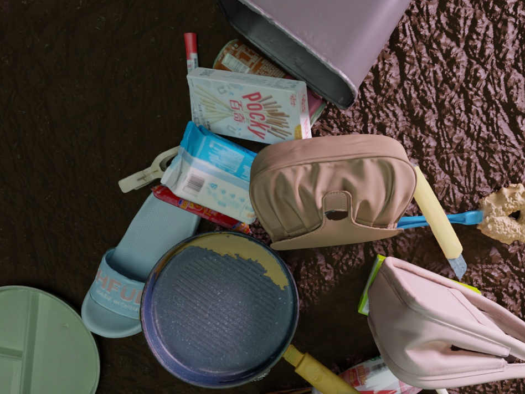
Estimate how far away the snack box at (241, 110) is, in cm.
64.5
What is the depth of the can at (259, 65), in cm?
66.8
